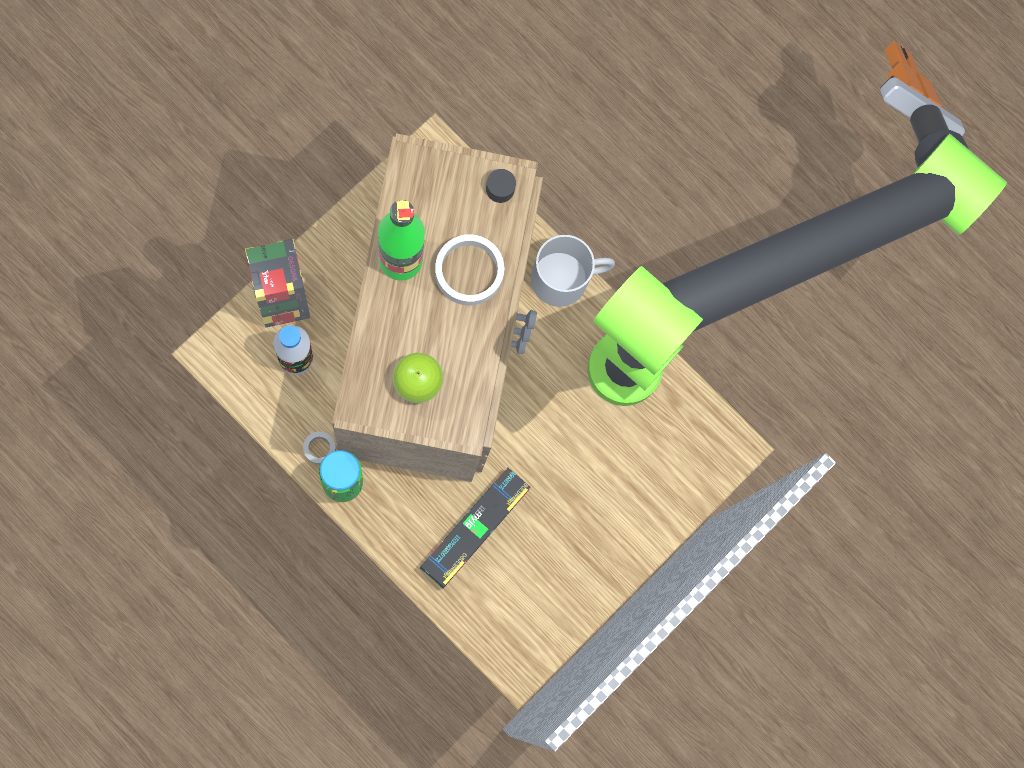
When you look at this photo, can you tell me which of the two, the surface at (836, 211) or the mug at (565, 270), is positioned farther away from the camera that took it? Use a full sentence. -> In this photo, of the surface at (836, 211) and the mug at (565, 270), the more distant one is the mug at (565, 270).
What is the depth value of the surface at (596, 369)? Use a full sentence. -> The camera depth at the surface at (596, 369) is 2.54 m.
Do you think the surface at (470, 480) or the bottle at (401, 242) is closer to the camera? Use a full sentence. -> Between the bottle at (401, 242) and the surface at (470, 480), the nearer to the camera turns out to be the bottle at (401, 242).
